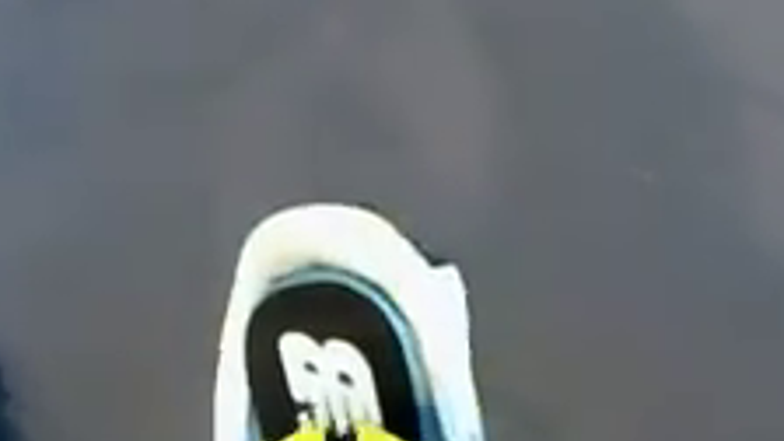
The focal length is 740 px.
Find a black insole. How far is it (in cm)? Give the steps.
Position in the image: (299, 320)
Edges: (246, 362), (414, 362)
Span in the image = 414 - 246 = 168 px
Physical span ~ 5.8 cm
Depth = focal length * physical span / span in the image = 740 * 5.8 / 168 = 25.5 cm
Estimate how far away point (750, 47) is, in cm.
35.4
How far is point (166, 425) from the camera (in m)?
0.323
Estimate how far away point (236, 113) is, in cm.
38.7
